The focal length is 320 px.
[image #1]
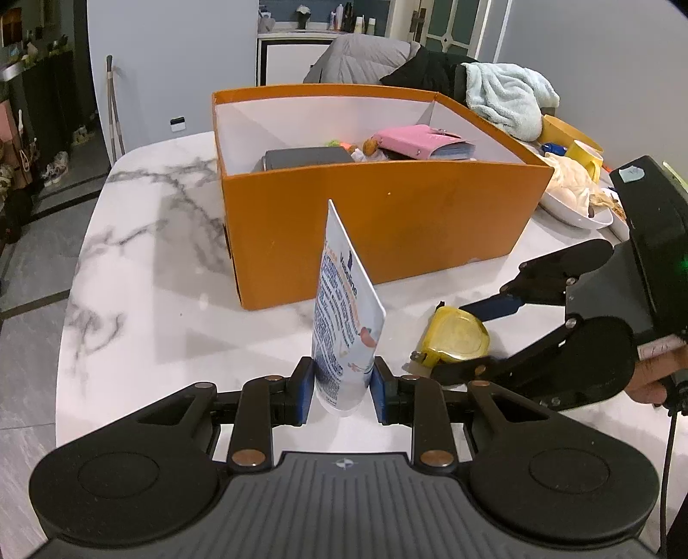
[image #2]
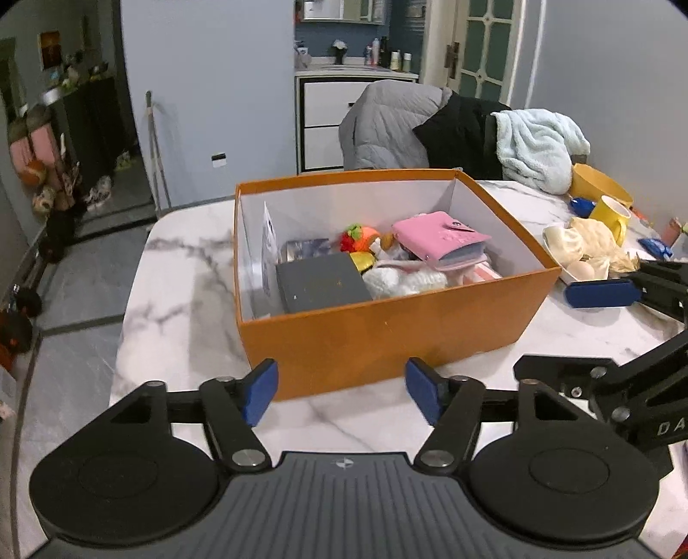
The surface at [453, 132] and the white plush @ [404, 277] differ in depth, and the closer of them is the white plush @ [404, 277].
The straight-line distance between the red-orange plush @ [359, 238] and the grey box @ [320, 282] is 13.7 centimetres.
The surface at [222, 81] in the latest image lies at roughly 135.5 centimetres from the camera.
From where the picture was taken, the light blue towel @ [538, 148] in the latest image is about 64.6 centimetres away.
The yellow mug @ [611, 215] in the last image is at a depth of 45.5 centimetres.
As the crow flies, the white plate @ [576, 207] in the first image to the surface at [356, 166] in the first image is 39.7 centimetres.
